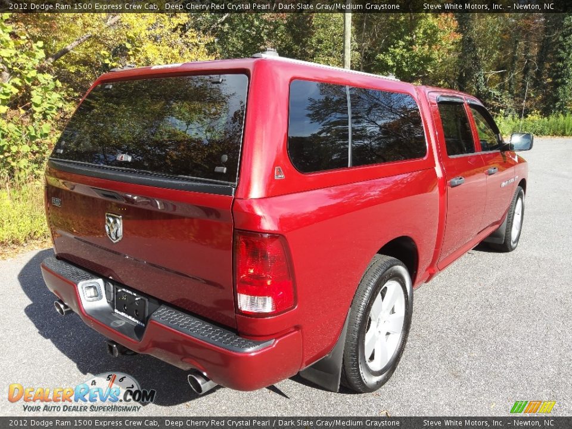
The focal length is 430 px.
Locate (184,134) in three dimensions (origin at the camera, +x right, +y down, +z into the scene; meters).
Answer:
(-0.51, -0.40, 2.19)

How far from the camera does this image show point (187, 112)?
2234 mm

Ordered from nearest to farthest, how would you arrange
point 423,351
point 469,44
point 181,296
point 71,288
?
point 181,296 < point 71,288 < point 423,351 < point 469,44

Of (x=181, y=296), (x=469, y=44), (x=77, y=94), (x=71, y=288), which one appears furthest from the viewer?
(x=469, y=44)

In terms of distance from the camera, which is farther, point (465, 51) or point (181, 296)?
point (465, 51)

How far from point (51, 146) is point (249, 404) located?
6.74m

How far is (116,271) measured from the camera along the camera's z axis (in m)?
2.52

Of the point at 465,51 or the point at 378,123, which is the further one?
the point at 465,51

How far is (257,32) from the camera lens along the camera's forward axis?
27.8 m

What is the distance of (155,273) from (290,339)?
0.80m

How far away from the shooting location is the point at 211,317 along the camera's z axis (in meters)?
2.11

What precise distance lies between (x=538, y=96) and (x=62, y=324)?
1782 inches

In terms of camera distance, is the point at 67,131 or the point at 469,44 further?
the point at 469,44

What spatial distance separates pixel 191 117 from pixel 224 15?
27.0 metres

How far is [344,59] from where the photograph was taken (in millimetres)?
13477

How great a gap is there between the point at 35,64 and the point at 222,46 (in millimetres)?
21326

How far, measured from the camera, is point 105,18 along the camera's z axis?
12.2 metres

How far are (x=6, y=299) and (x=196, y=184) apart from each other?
9.98 ft

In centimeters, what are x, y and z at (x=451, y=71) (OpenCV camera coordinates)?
(1448, -1250, 3788)

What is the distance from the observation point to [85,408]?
2629mm

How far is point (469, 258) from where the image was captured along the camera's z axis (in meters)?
5.24

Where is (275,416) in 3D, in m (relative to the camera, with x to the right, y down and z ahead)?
(-0.06, 1.19, 2.54)

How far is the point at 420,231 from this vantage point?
120 inches
